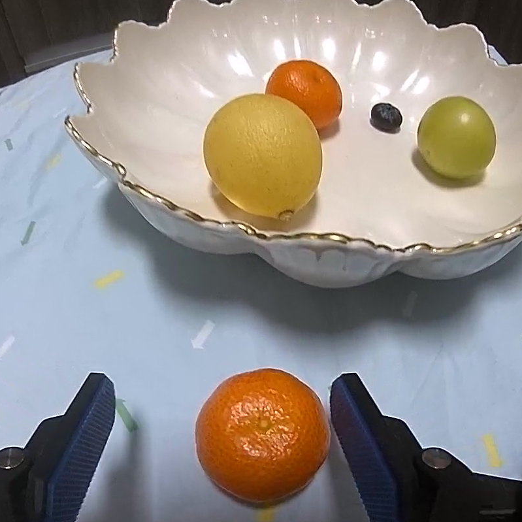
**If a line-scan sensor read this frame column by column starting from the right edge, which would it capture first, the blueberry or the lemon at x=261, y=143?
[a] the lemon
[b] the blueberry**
b

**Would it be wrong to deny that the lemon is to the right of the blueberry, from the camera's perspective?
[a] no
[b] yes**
a

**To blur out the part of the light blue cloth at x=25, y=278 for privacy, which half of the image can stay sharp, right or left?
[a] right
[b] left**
a

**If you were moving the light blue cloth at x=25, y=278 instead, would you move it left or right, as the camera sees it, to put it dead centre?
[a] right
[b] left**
a

